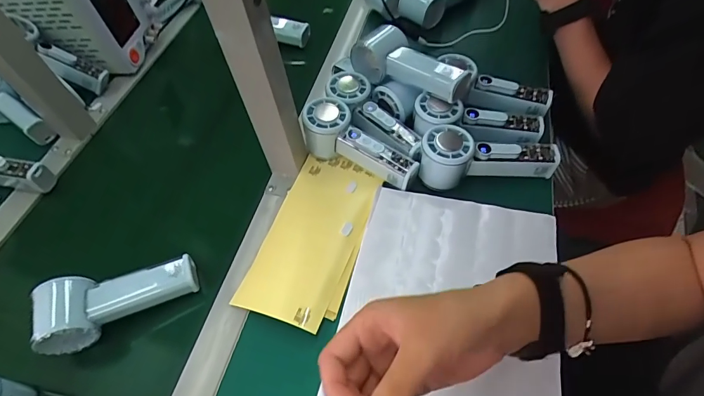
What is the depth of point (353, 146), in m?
0.46
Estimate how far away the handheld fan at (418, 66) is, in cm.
50.8
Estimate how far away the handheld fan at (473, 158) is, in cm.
45.6
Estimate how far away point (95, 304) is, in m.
0.38
